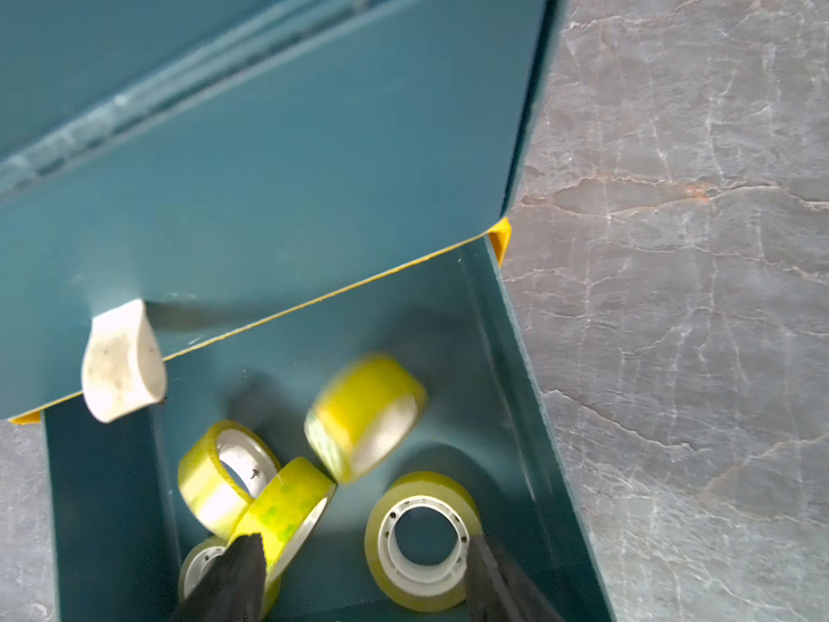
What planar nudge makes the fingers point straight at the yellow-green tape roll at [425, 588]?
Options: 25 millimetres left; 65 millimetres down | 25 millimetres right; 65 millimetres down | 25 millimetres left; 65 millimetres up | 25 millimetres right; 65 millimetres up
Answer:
25 millimetres right; 65 millimetres down
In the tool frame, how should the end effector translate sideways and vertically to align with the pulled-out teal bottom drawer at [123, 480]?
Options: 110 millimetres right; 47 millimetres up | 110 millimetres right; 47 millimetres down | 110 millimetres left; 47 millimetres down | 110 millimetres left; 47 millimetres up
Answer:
110 millimetres left; 47 millimetres down
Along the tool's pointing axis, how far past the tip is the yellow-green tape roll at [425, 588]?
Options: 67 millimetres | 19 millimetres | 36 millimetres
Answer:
36 millimetres
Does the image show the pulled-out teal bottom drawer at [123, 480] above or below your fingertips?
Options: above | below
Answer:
above
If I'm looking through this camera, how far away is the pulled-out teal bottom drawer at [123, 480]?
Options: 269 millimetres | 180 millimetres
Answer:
180 millimetres
